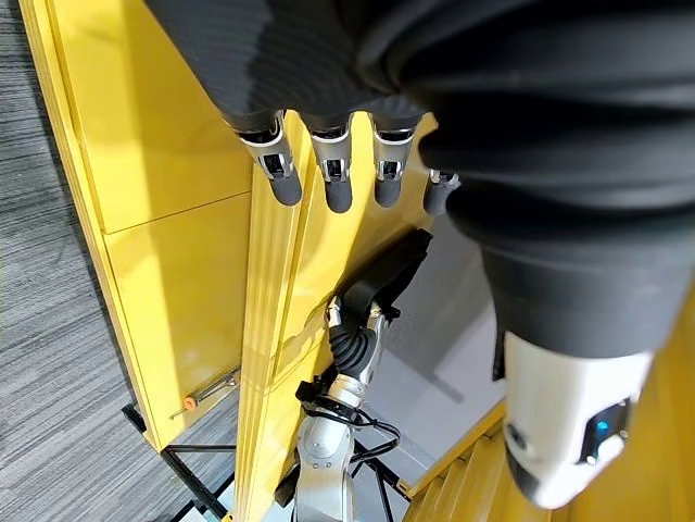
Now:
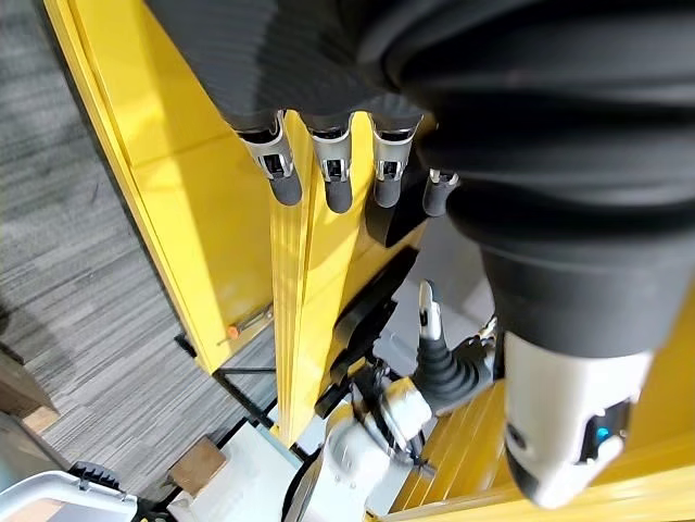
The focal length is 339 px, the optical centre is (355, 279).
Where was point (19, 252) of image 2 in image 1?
out of view
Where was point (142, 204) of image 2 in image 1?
[110, 269]
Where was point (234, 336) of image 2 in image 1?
[190, 408]
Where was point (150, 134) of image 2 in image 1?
[129, 203]
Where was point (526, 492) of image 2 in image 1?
on the gripper
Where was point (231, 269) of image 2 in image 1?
[196, 334]
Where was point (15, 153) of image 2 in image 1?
out of view
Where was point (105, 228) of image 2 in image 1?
[65, 290]
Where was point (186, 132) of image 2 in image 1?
[166, 202]
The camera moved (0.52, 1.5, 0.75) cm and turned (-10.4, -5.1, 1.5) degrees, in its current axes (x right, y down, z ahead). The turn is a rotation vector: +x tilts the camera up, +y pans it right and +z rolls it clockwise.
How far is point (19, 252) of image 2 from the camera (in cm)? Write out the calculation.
In image 1: out of view, so can't triangulate
Depth ≈ 64.9 cm
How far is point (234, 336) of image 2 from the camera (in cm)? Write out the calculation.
In image 1: (190, 408)
Lens distortion: small
Without the rotation = (190, 408) rotated by (10.4, 5.1, -1.5) degrees = (235, 342)
Parallax in y = 342 - 336 = 6 px, too small to triangulate
Depth ≈ 102.7 cm
